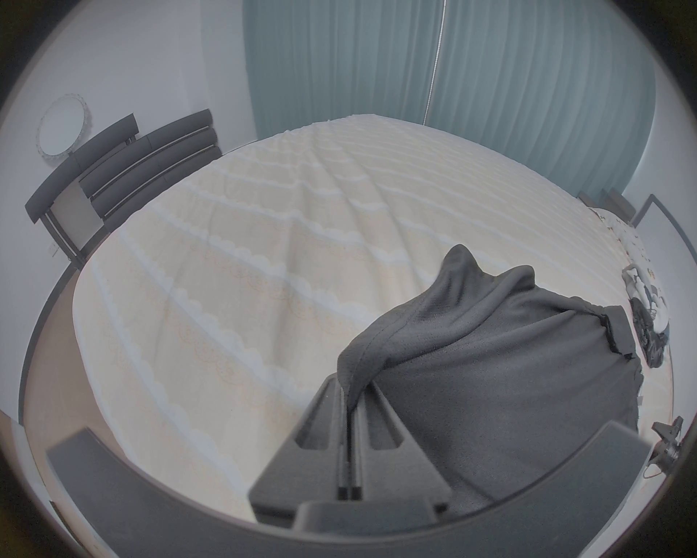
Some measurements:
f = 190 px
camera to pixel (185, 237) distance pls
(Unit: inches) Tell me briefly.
About 7.8 inches from the camera.
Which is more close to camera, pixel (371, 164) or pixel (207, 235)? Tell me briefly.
Pixel (207, 235), I think.
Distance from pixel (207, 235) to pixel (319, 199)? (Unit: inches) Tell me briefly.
About 6.1 inches.
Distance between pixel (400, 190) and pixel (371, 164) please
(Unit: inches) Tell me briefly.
They're about 4.6 inches apart.
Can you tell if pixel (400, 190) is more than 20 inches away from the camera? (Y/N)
N
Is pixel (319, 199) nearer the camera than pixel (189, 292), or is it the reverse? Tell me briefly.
That would be pixel (189, 292).
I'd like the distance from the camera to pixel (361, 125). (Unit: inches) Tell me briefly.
About 25.0 inches.
